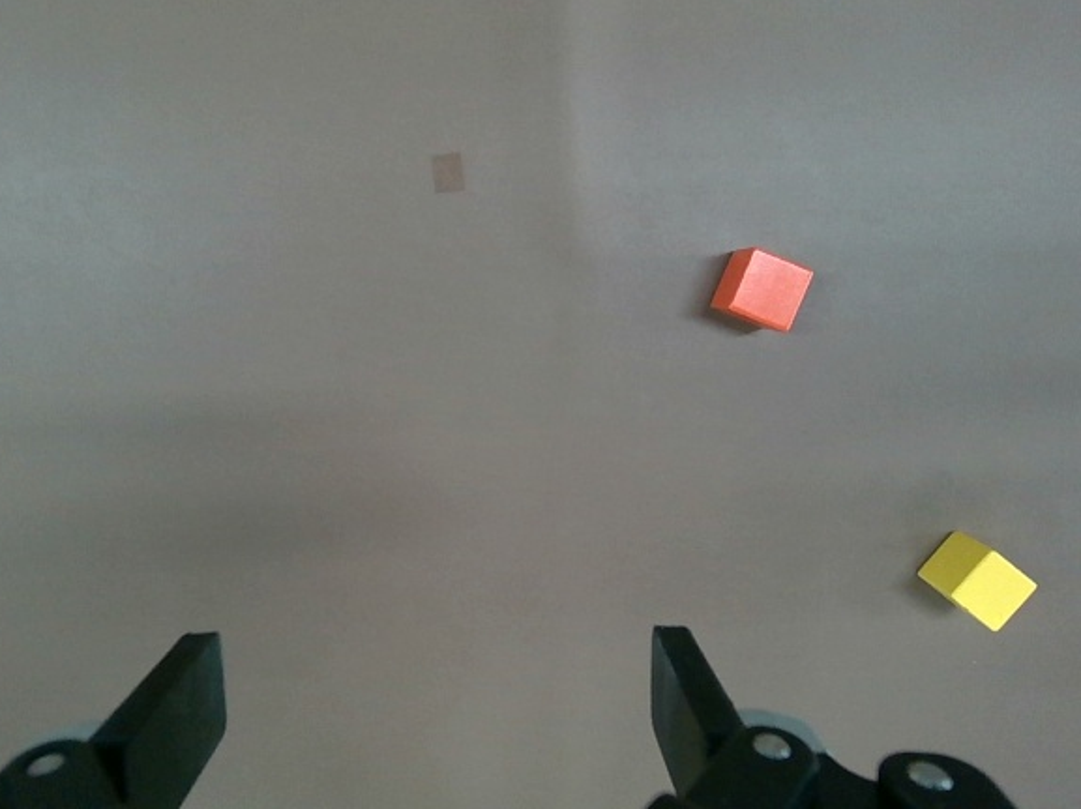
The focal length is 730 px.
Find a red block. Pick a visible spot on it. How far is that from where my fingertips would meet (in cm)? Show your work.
Where the fingertips would meet: pixel (441, 642), depth: about 16.4 cm
Red block: pixel (763, 285), depth: about 54.1 cm
Ahead = object depth - fingertip depth = 54.1 - 16.4 = 37.7 cm
Right of the fingertips: about 21.7 cm
Down from the fingertips: about -12.4 cm
Distance = sqrt(ahead^2 + right^2 + down^2) = sqrt(37.7^2 + 21.7^2 + (-12.4)^2) = 45.2 cm
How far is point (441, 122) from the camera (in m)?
0.57
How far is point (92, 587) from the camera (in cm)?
61.1
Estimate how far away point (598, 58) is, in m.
0.56
